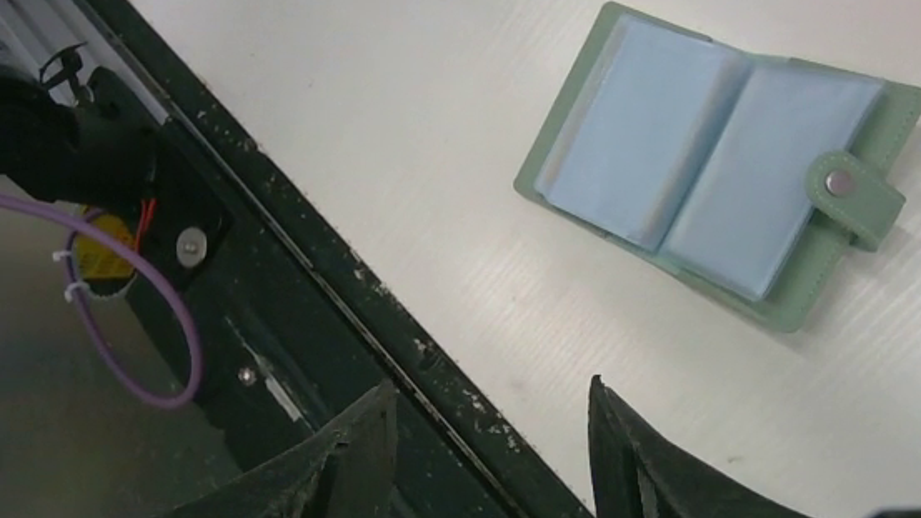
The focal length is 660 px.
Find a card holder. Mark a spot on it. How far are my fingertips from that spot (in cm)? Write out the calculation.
Where the fingertips would meet: at (490, 401), depth ≈ 14.9 cm
Card holder: at (733, 165), depth ≈ 27.9 cm
Forward = object depth - fingertip depth = 27.9 - 14.9 = 13.0 cm
Right of the fingertips ≈ 9.9 cm
Down from the fingertips ≈ -8.4 cm
Distance = sqrt(forward^2 + right^2 + down^2) = sqrt(13.0^2 + 9.9^2 + (-8.4)^2) = 18.4 cm
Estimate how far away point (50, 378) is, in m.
0.518
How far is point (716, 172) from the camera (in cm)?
28.5
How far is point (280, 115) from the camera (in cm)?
42.2
